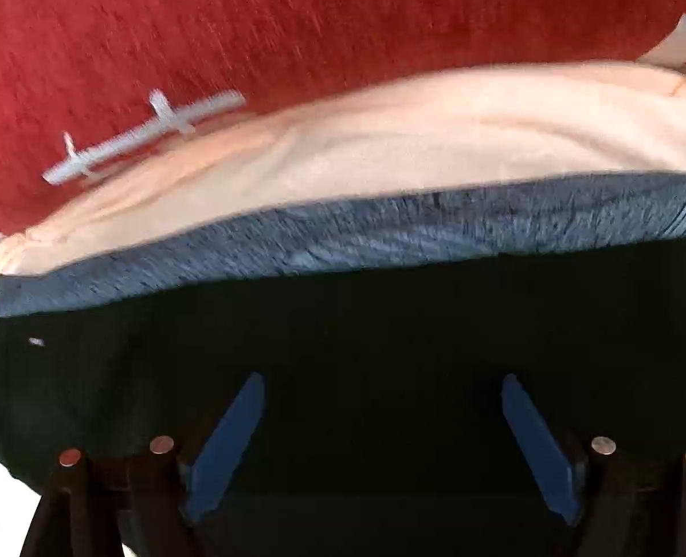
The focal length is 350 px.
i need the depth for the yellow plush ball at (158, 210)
I can't tell, because I don't see any yellow plush ball.

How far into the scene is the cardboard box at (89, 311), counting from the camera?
I can't find the cardboard box in this picture.

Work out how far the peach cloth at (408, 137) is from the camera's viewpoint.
7 inches

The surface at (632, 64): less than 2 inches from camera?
no

